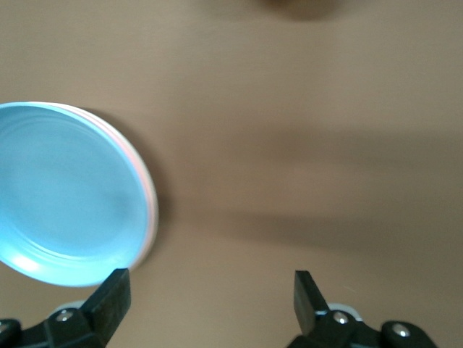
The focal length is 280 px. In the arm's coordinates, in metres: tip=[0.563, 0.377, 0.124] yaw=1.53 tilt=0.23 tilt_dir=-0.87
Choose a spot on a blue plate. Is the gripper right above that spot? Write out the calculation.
Blue plate: pixel (79, 203)
Going straight down, the gripper lands at: (242, 200)
Gap right in the picture ≈ -0.178 m
Gap up in the picture ≈ -0.009 m
Picture right, in the arm's axes = (cos(yaw), sin(yaw)) = (cos(1.53), sin(1.53)) = (0.041, 0.999)
Picture up, in the arm's axes = (-sin(yaw), cos(yaw)) = (-0.999, 0.041)
Move = gap right × picture right + gap up × picture up = -0.178 × (0.041, 0.999) + (-0.009) × (-0.999, 0.041) = (0.002, -0.178) m
Goal = tip + move = (0.563, 0.377) + (0.002, -0.178) = (0.565, 0.199) m
Distance to move = √(0.002² + (-0.178)²) = 0.178 m
Lined up (within 0.02 m)? 0.178 ≥ 0.02, so no
